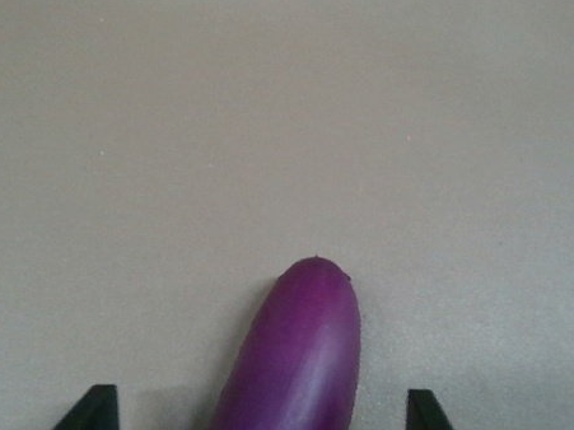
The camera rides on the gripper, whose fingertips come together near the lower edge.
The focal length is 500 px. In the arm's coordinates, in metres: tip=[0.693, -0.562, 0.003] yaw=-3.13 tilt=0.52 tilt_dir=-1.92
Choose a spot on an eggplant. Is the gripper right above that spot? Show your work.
Eggplant: pixel (297, 393)
Spot straight below the gripper: (263, 418)
Error right in the picture ≈ 0.005 m
Error up in the picture ≈ 0.005 m
Picture right, in the arm's axes = (cos(yaw), sin(yaw)) = (cos(-3.13), sin(-3.13)) = (-1.000, -0.012)
Picture up, in the arm's axes = (-sin(yaw), cos(yaw)) = (0.012, -1.000)
Move = error right × picture right + error up × picture up = 0.005 × (-1.000, -0.012) + 0.005 × (0.012, -1.000) = (-0.005, -0.005) m
Target = tip + move = (0.693, -0.562) + (-0.005, -0.005) = (0.688, -0.567) m
Distance to move = √((-0.005)² + (-0.005)²) = 0.007 m
Lined up (within 0.02 m)? 0.007 < 0.02, so yes
